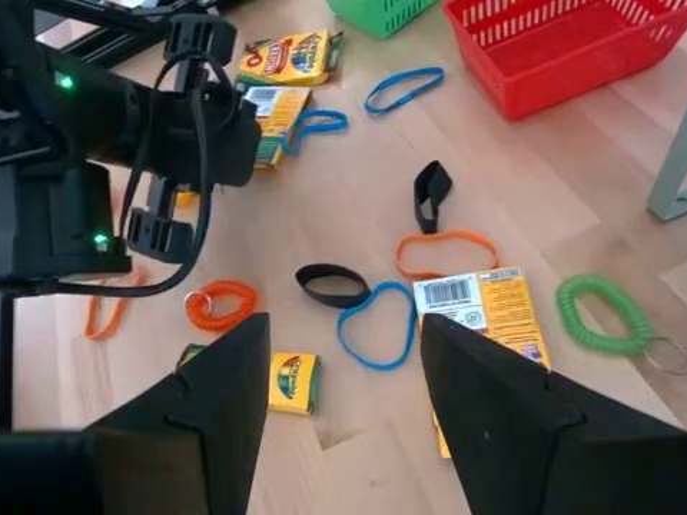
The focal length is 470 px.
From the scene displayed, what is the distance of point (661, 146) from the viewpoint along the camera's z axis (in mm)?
342

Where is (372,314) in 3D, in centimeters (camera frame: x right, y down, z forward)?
(2.0, 4.0, 33.0)

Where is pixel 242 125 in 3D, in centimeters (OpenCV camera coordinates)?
(-6.3, -8.3, 28.7)

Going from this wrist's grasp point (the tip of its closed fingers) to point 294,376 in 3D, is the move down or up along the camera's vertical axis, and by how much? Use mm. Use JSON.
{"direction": "down", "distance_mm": 60}

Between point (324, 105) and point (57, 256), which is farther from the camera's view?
point (324, 105)

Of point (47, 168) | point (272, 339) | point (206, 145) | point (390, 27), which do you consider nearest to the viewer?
point (47, 168)

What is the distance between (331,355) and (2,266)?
20.1 centimetres

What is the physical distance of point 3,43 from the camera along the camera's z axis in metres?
0.179

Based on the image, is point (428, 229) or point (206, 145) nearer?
point (206, 145)

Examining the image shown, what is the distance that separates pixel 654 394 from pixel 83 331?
1.351 feet

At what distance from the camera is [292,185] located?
40.6cm

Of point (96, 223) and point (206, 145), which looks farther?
point (206, 145)

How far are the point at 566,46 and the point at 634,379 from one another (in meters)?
0.284

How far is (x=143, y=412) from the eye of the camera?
5.9cm

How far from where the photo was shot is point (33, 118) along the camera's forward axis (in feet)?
0.652

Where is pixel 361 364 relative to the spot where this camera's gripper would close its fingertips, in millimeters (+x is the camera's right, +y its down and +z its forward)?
(9, 53, 205)

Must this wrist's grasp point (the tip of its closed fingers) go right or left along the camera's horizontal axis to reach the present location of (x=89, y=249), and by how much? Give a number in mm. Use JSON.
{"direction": "left", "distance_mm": 132}

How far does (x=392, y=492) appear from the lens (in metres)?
0.272

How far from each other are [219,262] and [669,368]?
312 millimetres

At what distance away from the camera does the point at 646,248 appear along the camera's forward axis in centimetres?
31.0

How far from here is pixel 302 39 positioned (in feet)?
1.600

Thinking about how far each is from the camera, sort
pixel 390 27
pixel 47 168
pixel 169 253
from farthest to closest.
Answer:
pixel 390 27 > pixel 169 253 > pixel 47 168

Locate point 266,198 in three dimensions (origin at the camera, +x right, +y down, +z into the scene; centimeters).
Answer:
(-6.8, -5.2, 40.6)

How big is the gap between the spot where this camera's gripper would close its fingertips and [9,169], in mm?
200

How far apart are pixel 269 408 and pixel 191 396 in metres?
0.257

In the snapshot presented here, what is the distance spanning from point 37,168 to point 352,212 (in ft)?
0.739

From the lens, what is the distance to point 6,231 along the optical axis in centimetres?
20.8
